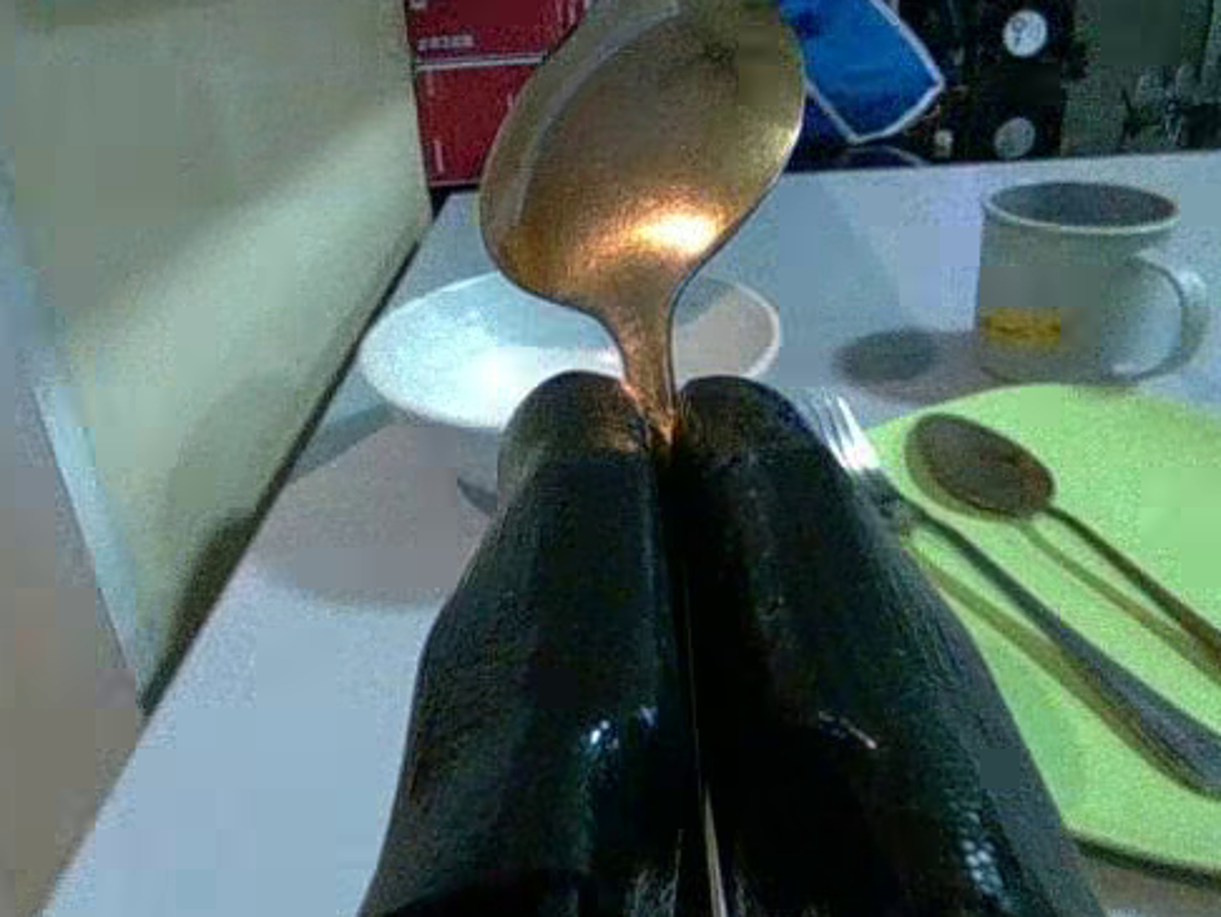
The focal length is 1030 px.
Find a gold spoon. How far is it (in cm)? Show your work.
Position in the image: (639, 159)
Edges: (502, 120), (742, 224)
Span in the image = √((742 - 502)² + (224 - 120)²) = 262 px
Real span ≈ 3.3 cm
Depth = focal length × real span / span in the image = 1030 × 3.3 / 262 = 13.0 cm
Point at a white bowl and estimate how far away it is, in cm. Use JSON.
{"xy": [531, 340], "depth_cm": 43.2}
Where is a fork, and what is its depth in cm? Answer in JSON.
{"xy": [1033, 599], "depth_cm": 30.9}
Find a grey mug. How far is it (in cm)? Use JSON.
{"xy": [1079, 280], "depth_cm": 42.4}
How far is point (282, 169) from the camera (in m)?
0.52
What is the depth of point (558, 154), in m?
0.12
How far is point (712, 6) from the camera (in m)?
0.13
